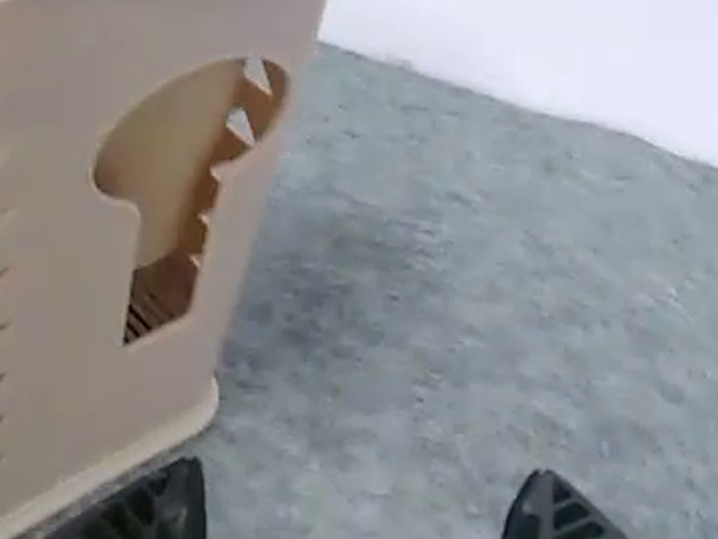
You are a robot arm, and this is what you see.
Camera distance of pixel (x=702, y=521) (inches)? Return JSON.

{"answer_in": 11.0}

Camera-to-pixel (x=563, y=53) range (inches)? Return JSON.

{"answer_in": 17.1}

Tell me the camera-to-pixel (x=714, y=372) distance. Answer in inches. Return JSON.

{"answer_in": 12.7}

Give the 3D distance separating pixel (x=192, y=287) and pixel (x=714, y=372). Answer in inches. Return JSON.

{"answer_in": 7.4}

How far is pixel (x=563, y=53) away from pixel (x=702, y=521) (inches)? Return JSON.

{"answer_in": 9.1}

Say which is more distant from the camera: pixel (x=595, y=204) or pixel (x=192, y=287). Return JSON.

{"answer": "pixel (x=595, y=204)"}

